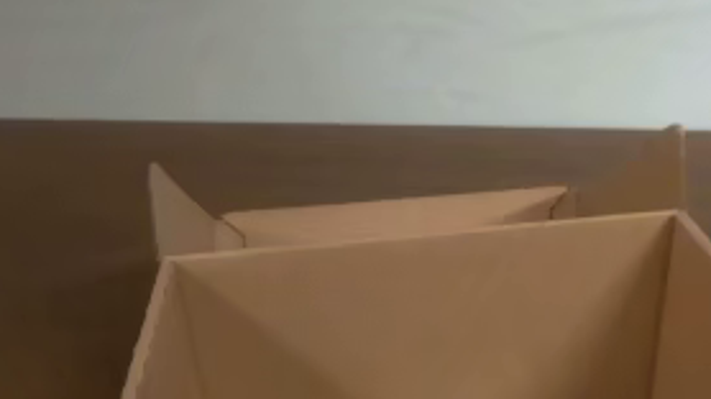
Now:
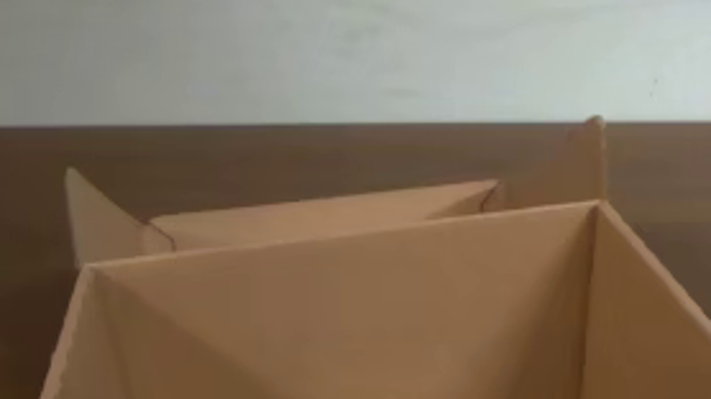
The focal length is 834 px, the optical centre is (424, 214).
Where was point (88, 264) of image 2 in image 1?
[168, 257]
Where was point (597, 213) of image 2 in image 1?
[674, 223]
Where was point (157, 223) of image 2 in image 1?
[229, 219]
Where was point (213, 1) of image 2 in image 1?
[285, 1]
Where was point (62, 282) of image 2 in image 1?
[141, 274]
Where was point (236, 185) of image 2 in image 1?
[303, 183]
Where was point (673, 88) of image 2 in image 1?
out of view
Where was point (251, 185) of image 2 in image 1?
[318, 184]
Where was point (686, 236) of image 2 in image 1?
out of view
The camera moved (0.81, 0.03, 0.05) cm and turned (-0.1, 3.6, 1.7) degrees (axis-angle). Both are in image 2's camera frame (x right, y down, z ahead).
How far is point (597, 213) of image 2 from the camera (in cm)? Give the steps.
Match in image 1: (674, 223)
Lens distortion: small
Corrected for the turn = (674, 223) rotated by (0.1, -3.6, -1.7) degrees = (618, 215)
Shift in x = 618 - 597 = 21 px
Pixels from centre = 618 - 424 = 194 px
Depth = (focal length × move right - pixels from centre × move ahead) / shift = (834 × 0.81 - 194 × 0.05) / 21 = (675.54 - 9.7) / 21 = 665.84 / 21 = 31.7 cm
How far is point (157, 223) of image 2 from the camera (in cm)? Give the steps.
Match in image 1: (229, 219)
Lens distortion: small
Corrected for the turn = (229, 219) rotated by (0.1, -3.6, -1.7) degrees = (173, 224)
Shift in x = 173 - 157 = 16 px
Pixels from centre = 173 - 424 = -251 px
Depth = (focal length × move right - pixels from centre × move ahead) / shift = (834 × 0.81 - (-251) × 0.05) / 16 = (675.54 - (-12.55)) / 16 = 688.09 / 16 = 43.0 cm
